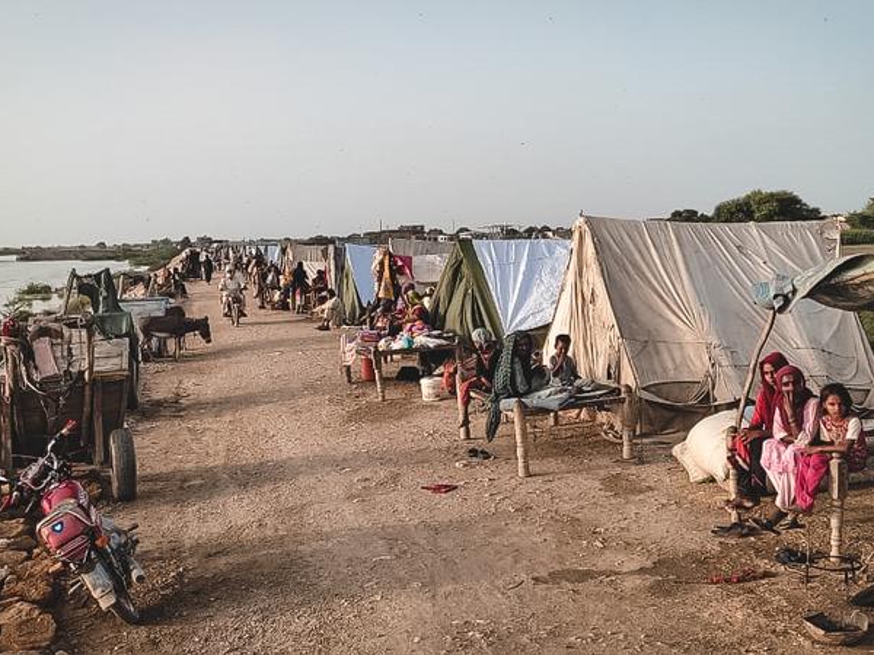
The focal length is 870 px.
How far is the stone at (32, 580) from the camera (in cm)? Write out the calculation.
Edge pixels: (4, 587), (59, 587)
Actual span ~ 33.6 cm
Span in the image = 59 - 4 = 55 px
Distance = focal length * actual span / span in the image = 870 * 33.6 / 55 = 531.5 cm
